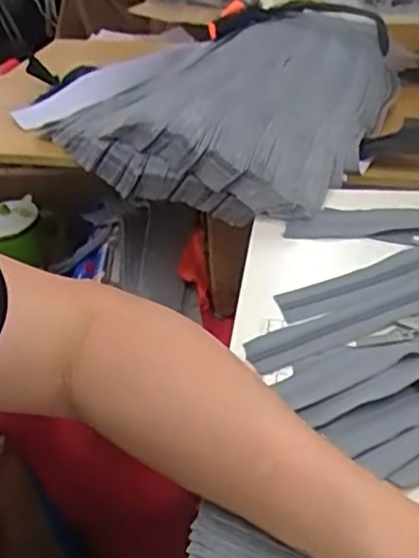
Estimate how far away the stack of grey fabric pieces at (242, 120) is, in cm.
68.2
